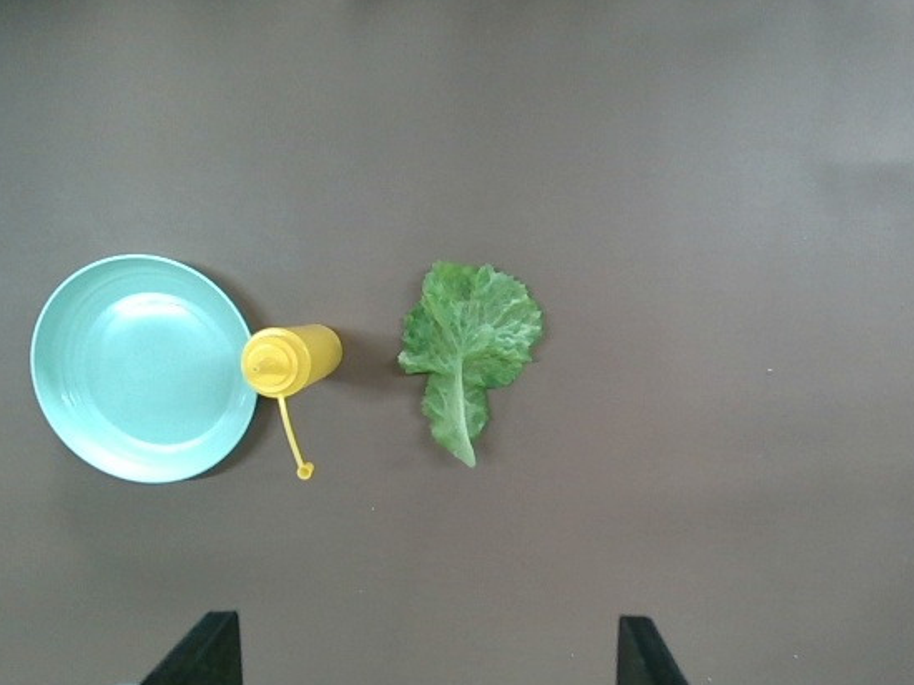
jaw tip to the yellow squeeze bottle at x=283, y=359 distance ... 29.8 cm
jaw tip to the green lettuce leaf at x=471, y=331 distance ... 40.4 cm
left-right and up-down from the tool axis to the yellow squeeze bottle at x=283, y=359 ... left: 11.5 cm and up: 5.4 cm
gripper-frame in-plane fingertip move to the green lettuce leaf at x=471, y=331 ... right: 0.9 cm and up: 7.0 cm
